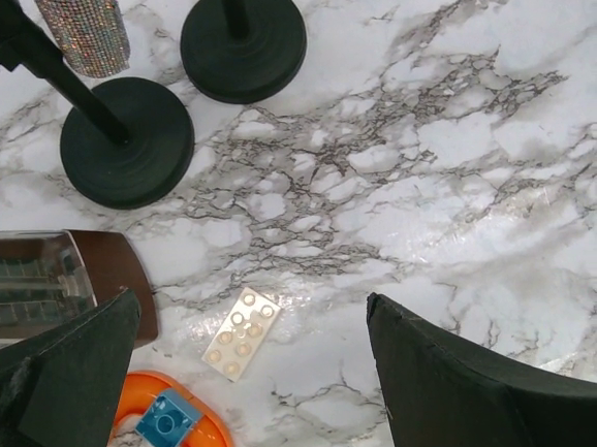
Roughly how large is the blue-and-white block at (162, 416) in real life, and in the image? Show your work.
Physical size ≈ 3.2 cm
Opposite edges: (150, 406), (185, 436)
Size in the image = √((185 - 150)² + (436 - 406)²) = 46 px
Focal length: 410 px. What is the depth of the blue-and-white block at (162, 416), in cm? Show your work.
Distance = focal length · physical size / size in the image = 410 · 3.2 / 46 = 28.5 cm
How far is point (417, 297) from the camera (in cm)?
30.5
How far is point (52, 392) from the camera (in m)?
0.091
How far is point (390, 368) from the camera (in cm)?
12.4
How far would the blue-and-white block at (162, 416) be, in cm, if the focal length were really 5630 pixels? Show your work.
Distance = focal length · physical size / size in the image = 5630 · 3.2 / 46 = 391.7 cm
